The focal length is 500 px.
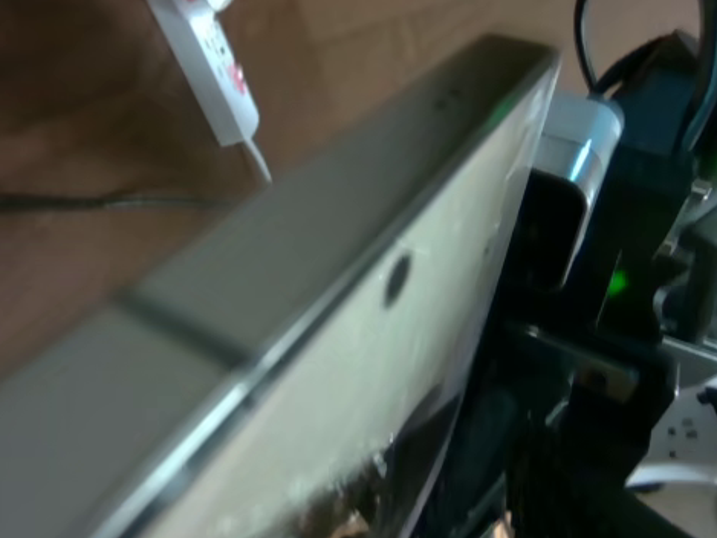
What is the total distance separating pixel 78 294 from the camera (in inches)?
10.40

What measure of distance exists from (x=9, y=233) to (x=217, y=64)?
0.785ft

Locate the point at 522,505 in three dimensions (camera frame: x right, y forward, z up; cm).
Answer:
(2.6, 7.7, -3.7)

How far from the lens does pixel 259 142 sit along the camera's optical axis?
533mm

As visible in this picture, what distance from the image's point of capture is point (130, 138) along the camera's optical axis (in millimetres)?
330

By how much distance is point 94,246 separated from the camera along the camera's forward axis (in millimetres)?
280

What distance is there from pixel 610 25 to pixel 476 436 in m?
0.79

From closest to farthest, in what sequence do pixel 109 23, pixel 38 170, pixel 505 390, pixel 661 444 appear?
pixel 505 390, pixel 38 170, pixel 109 23, pixel 661 444

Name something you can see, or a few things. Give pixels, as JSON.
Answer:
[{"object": "phone", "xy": [346, 312]}]

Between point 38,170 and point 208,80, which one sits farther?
point 208,80

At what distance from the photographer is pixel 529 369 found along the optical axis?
5.24 inches

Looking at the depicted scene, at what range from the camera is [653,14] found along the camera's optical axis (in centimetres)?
69.4

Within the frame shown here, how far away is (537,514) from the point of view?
0.07 m

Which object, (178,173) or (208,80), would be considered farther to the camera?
(208,80)

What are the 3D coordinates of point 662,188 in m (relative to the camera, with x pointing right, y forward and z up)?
(0.069, 0.108, 0.018)

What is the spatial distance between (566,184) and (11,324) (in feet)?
0.78

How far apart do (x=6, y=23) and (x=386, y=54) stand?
62.3 centimetres

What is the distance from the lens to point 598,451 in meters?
0.15
